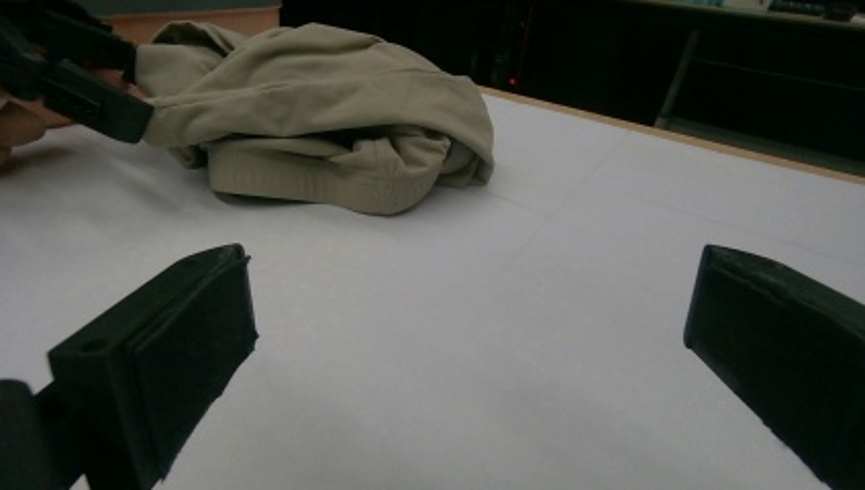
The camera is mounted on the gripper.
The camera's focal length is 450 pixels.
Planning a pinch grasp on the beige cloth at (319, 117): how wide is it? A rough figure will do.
11 centimetres.
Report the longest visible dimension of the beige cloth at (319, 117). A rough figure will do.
22 centimetres.
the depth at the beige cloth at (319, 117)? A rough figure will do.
24 centimetres.
